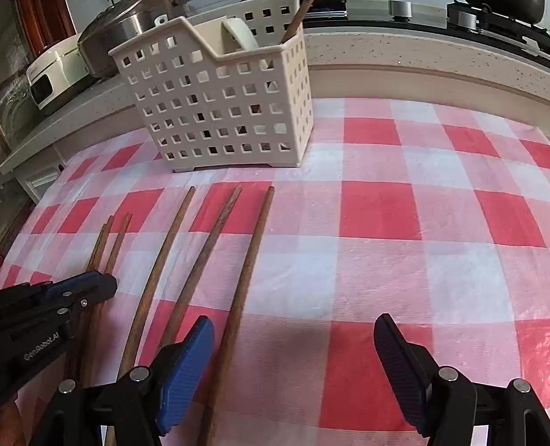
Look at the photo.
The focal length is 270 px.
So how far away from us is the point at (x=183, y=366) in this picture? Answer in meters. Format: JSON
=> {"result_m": 0.080}
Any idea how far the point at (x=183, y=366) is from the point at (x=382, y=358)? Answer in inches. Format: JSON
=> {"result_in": 3.0}
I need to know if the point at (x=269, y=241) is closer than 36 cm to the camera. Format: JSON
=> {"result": true}
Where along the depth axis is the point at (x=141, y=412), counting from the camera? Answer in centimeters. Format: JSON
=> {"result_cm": 5.3}
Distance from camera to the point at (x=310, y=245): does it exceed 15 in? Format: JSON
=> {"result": false}
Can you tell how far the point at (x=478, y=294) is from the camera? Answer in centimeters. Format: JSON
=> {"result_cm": 12.3}
